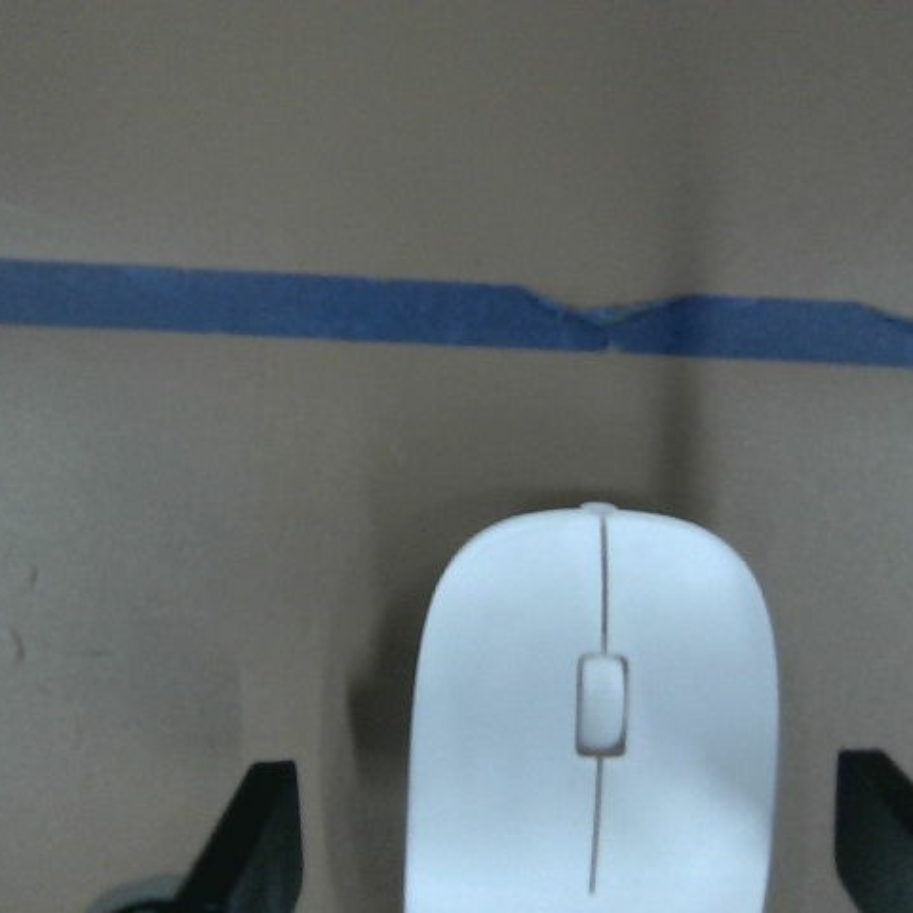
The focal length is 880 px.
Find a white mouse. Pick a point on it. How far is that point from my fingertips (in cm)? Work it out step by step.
Where the fingertips would meet: at (563, 781), depth ≈ 16.0 cm
White mouse: at (592, 765), depth ≈ 13.6 cm
Forward = object depth - fingertip depth = 13.6 - 16.0 = -2.4 cm
Right of the fingertips ≈ 0.3 cm
Down from the fingertips ≈ -1.1 cm
Distance = √(forward² + right² + down²) = √((-2.4)² + 0.3² + (-1.1)²) = 2.7 cm
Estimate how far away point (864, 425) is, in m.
0.146
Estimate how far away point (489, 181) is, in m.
0.134
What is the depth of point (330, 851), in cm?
16.3
